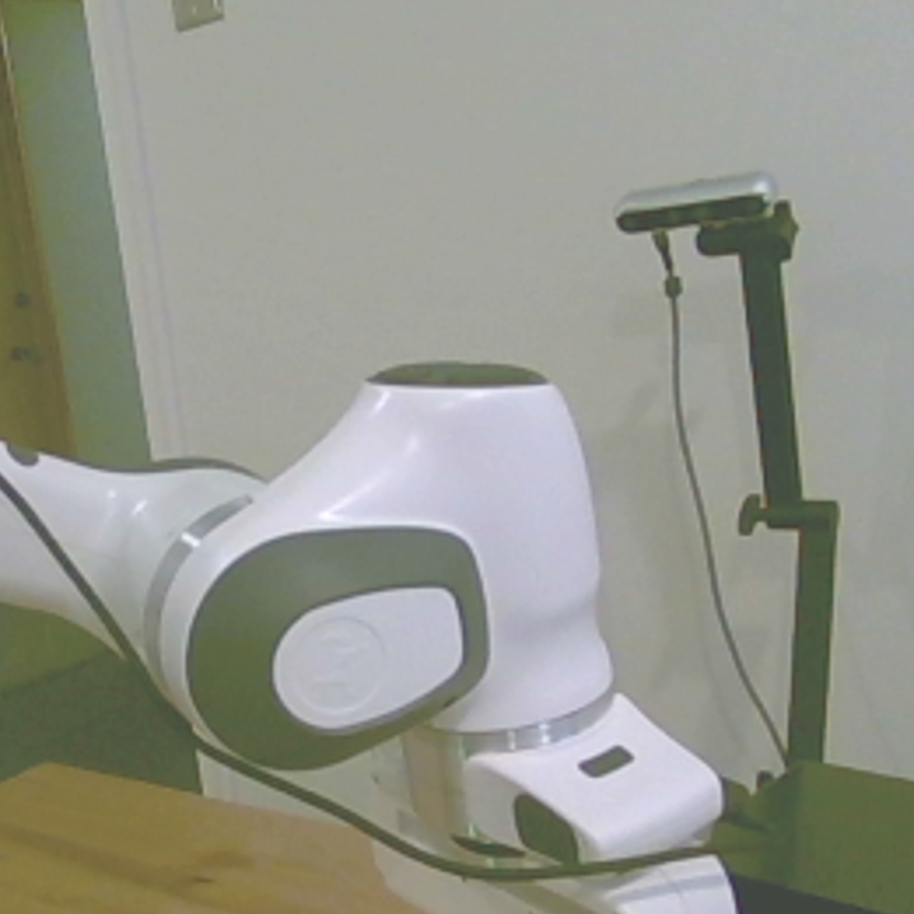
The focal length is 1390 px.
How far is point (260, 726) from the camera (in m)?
0.466
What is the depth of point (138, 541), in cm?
53.5
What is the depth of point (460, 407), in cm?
48.0
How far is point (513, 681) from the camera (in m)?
0.509
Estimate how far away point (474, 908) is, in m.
0.592
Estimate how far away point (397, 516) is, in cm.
47.8
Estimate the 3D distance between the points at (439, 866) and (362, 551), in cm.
20.1
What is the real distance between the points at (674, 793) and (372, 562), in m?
0.141
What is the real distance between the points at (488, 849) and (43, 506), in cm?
22.1
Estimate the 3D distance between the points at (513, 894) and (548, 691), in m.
0.100
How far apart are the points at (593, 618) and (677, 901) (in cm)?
10.8
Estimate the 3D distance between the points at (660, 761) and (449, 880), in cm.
12.9
